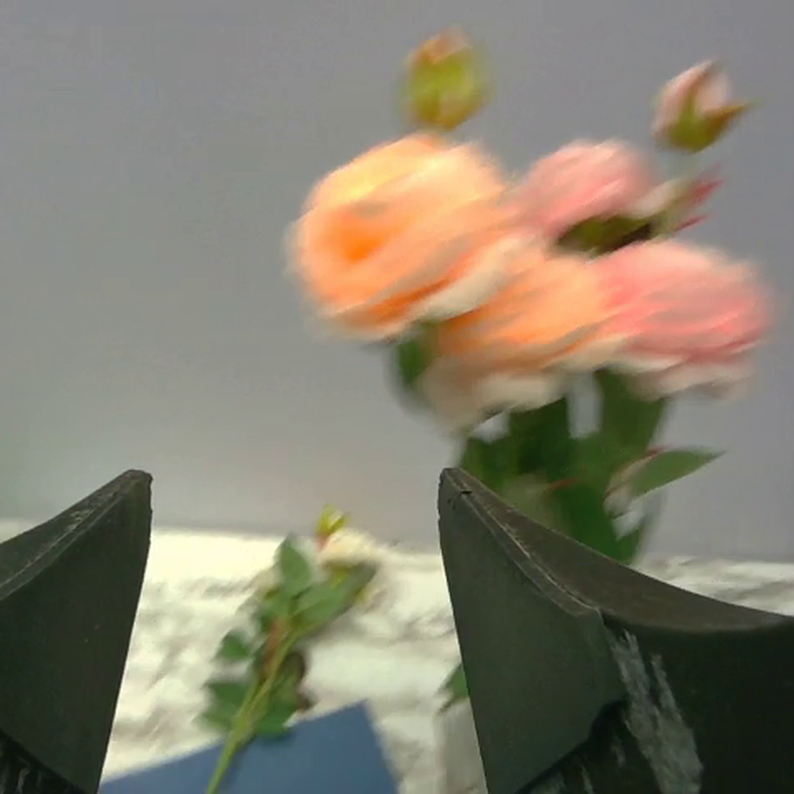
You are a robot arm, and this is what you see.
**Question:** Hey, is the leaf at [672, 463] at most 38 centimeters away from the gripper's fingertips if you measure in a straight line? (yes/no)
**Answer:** yes

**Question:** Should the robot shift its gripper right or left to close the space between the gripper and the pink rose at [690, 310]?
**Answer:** right

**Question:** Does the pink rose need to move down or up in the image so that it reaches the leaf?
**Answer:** down

